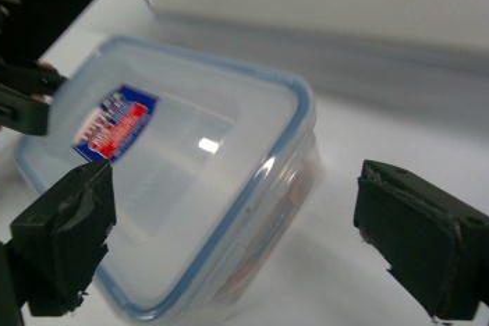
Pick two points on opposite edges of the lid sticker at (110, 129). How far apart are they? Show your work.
Actual size ≈ 4.9 cm
Edge pixels: (88, 159), (139, 91)
Apparent size = √((139 − 88)² + (159 − 91)²) = 85 px
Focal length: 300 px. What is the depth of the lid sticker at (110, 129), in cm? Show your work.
Distance from the camera = focal length × actual size ÷ apparent size = 300 × 4.9 ÷ 85 = 17.3 cm
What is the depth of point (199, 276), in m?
0.114
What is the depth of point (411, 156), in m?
0.162
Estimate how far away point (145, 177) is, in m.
0.144
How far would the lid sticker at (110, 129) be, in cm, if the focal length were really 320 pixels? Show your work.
Distance from the camera = focal length × actual size ÷ apparent size = 320 × 4.9 ÷ 85 = 18.4 cm
